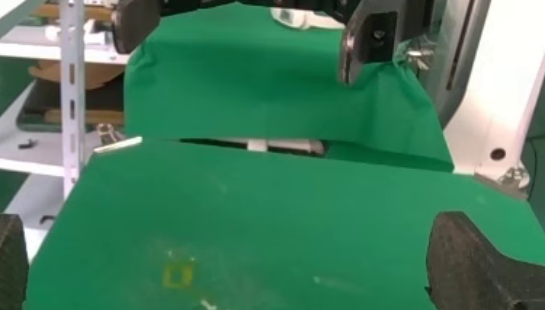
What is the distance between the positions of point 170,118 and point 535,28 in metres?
1.074

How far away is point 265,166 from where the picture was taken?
88.9 centimetres

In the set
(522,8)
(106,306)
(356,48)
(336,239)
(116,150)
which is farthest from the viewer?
(522,8)

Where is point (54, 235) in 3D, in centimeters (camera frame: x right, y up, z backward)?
(-25.2, -9.2, -69.9)

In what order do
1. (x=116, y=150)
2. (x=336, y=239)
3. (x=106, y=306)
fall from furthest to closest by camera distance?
1. (x=116, y=150)
2. (x=336, y=239)
3. (x=106, y=306)

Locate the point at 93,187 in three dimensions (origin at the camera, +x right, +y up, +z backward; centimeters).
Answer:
(-23.0, -4.1, -78.8)

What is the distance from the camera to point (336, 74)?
1.408 meters

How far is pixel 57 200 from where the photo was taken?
1.907 meters

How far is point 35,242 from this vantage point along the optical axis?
0.849m

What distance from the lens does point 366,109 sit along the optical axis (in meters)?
1.430

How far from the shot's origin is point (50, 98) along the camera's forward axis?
1923 mm

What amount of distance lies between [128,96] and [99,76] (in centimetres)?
39.0

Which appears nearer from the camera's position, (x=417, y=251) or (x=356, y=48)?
(x=356, y=48)

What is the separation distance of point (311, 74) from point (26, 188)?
41.43 inches

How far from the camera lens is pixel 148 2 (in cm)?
29.8

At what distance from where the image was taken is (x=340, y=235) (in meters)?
0.773

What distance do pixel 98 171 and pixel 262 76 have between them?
64.3 cm

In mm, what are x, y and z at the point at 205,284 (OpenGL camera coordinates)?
(-73, -138, -666)

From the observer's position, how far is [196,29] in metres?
1.386

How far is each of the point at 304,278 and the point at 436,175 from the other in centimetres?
32.0

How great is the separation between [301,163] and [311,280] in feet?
0.803

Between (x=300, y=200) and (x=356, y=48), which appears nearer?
(x=356, y=48)

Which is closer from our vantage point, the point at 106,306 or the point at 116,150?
the point at 106,306
